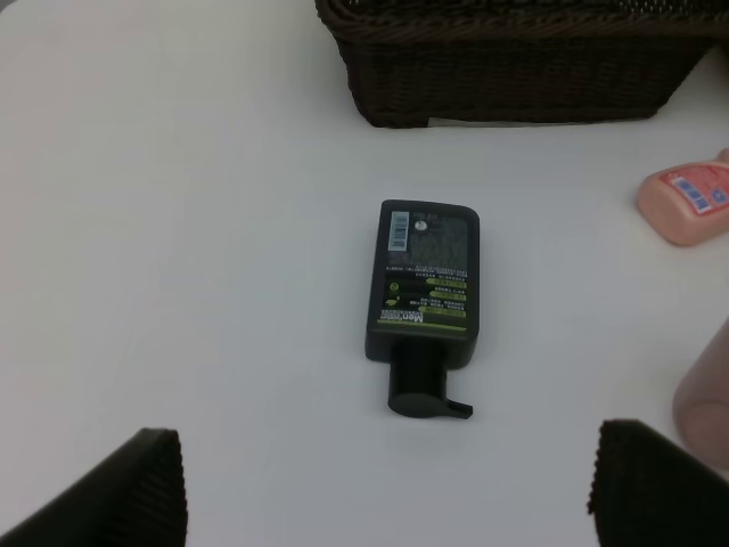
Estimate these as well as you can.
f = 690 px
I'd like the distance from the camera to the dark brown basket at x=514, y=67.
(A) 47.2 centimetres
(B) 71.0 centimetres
A
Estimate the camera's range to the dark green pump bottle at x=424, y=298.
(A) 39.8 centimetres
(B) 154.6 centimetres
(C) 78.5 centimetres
A
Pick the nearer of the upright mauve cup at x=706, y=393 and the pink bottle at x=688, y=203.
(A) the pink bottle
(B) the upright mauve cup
B
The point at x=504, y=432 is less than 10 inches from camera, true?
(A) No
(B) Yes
A
